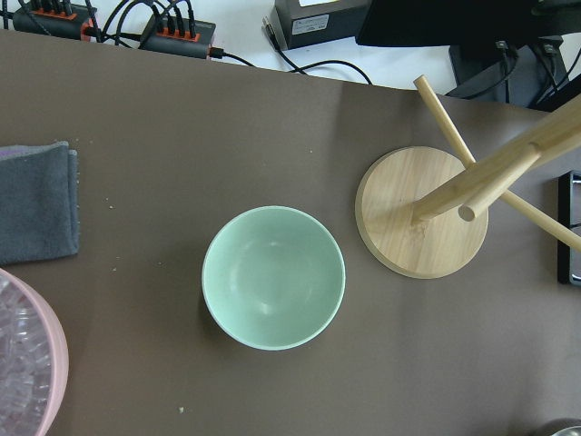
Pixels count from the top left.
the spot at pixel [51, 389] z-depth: 13 inches
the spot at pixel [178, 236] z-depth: 18 inches
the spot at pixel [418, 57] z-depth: 25 inches
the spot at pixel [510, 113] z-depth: 20 inches
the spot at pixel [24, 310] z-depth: 14 inches
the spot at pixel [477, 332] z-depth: 18 inches
